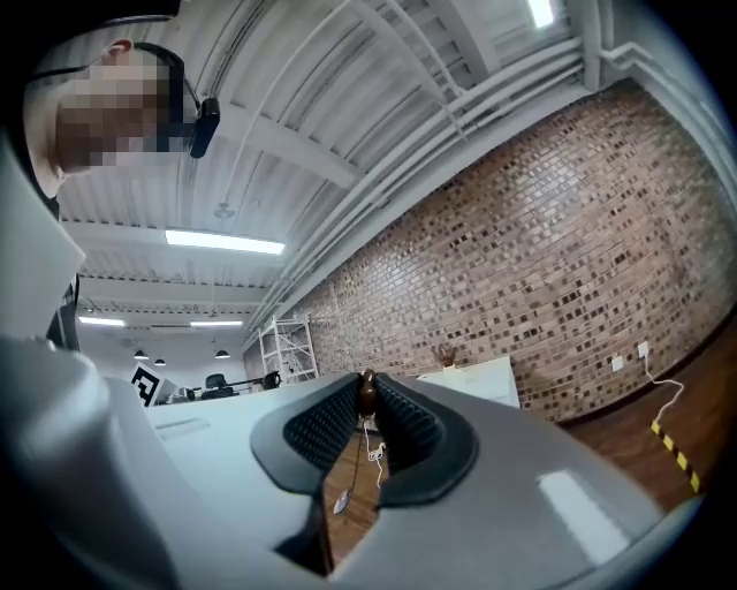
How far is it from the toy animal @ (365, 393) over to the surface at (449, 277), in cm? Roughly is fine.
It comes to 152 cm.
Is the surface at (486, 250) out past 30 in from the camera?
yes
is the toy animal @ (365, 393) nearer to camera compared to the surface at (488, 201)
yes
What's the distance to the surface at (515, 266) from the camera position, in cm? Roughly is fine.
The camera is 108 cm from the surface at (515, 266).
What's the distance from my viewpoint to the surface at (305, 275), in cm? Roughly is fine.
Looks like 315 cm.
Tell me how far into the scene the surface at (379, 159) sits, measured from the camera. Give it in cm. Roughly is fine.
Approximately 166 cm.
